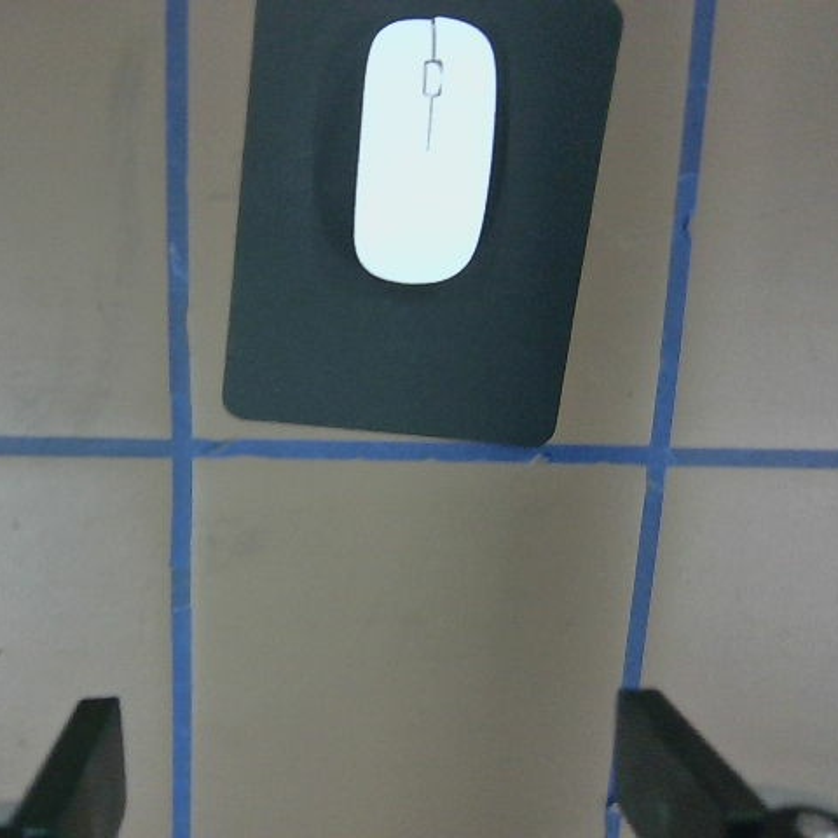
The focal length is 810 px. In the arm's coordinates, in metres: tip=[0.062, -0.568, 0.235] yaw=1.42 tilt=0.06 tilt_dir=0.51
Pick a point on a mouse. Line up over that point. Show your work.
Mouse: at (430, 86)
Going straight down, the gripper lands at: (312, 469)
Offset right in the picture ~ 0.053 m
Offset up in the picture ~ 0.173 m
Picture right, in the arm's axes = (cos(yaw), sin(yaw)) = (cos(1.42), sin(1.42)) = (0.150, 0.989)
Picture up, in the arm's axes = (-sin(yaw), cos(yaw)) = (-0.989, 0.150)
Move = offset right * picture right + offset up * picture up = 0.053 * (0.150, 0.989) + 0.173 * (-0.989, 0.150) = (-0.163, 0.078) m
New position = tip + move = (0.062, -0.568) + (-0.163, 0.078) = (-0.101, -0.490) m
Length of the move = sqrt((-0.163)**2 + 0.078**2) = 0.181 m
Lined up before moving (within 0.02 m)? 0.181 >= 0.02, so no
